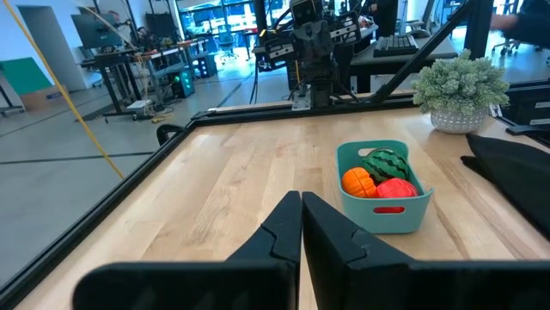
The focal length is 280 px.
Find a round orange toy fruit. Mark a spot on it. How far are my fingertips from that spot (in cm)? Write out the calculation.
Where the fingertips would meet: at (303, 206), depth ≈ 11.0 cm
Round orange toy fruit: at (357, 183), depth ≈ 35.8 cm
Ahead = object depth − fingertip depth = 35.8 − 11.0 = 24.8 cm
Right of the fingertips ≈ 9.4 cm
Down from the fingertips ≈ 1.4 cm
Total distance = √(ahead² + right² + down²) = √(24.8² + 9.4² + 1.4²) = 26.6 cm
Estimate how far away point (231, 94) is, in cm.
426.5
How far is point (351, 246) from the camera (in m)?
0.06
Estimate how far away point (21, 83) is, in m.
4.91
